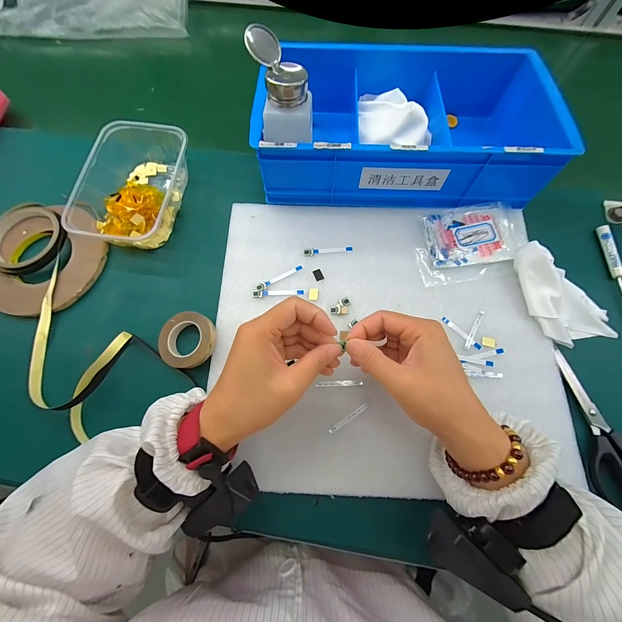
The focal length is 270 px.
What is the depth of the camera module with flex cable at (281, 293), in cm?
32.4
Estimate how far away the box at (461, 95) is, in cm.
34.9
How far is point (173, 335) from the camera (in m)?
0.297
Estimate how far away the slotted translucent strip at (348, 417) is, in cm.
28.1
